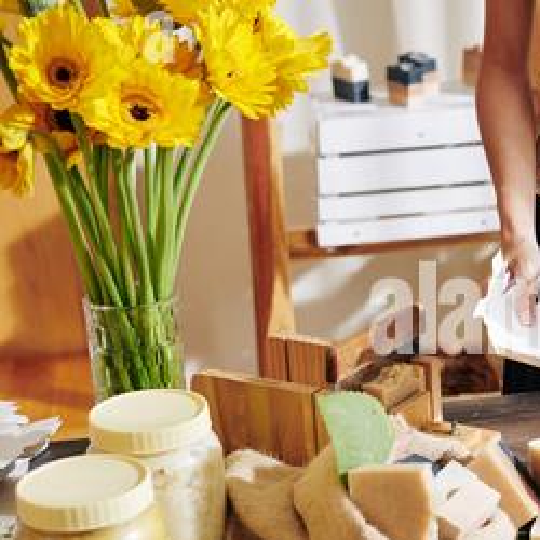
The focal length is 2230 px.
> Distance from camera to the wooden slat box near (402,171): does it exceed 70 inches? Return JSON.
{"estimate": true}
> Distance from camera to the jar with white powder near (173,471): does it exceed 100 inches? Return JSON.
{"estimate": false}
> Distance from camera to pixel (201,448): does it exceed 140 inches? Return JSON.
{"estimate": false}
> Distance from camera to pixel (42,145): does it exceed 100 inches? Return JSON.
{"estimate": false}
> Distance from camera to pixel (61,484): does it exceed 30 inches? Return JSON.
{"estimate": true}
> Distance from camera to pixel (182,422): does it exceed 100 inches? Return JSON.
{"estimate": false}
